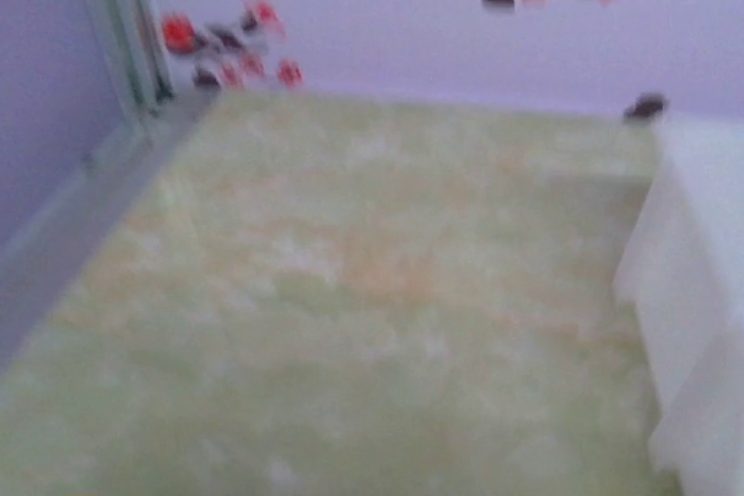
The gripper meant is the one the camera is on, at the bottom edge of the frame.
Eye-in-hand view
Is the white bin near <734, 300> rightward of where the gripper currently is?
Yep.
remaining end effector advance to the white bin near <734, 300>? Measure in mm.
81
